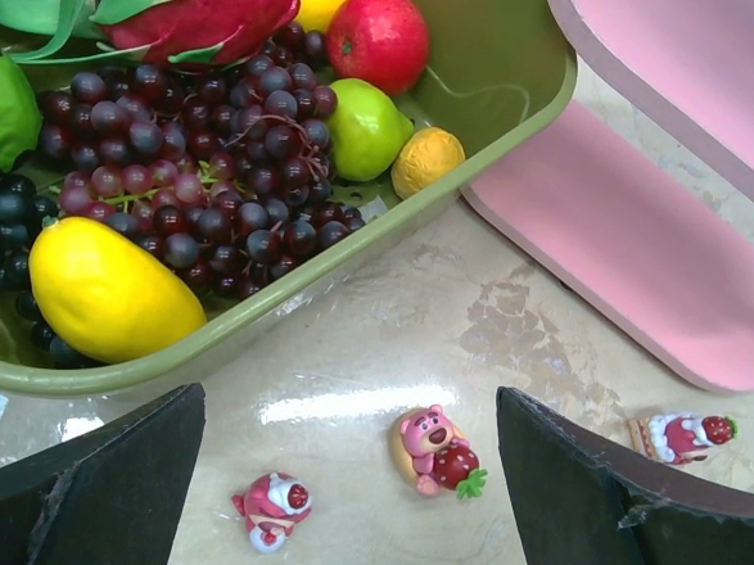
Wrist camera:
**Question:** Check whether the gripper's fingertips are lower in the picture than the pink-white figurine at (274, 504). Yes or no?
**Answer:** no

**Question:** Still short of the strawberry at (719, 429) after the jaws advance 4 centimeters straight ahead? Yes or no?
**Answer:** yes

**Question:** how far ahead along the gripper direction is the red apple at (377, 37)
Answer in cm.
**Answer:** approx. 31.0 centimeters

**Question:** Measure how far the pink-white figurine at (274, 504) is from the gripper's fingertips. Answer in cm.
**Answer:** approx. 16.9 centimeters

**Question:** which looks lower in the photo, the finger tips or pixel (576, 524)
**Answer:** pixel (576, 524)

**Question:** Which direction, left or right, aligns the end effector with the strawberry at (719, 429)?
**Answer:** right

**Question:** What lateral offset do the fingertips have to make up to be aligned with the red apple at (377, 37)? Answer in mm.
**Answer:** 11 millimeters to the right

